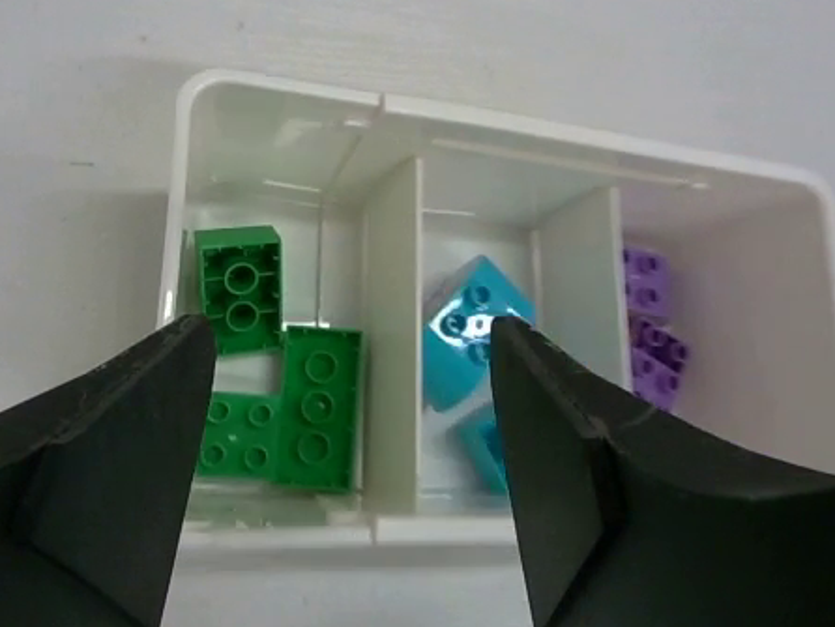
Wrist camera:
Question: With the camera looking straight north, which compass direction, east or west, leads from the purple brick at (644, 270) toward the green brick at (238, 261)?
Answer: west

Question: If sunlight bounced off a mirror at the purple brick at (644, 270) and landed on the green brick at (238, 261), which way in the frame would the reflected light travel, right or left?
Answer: left

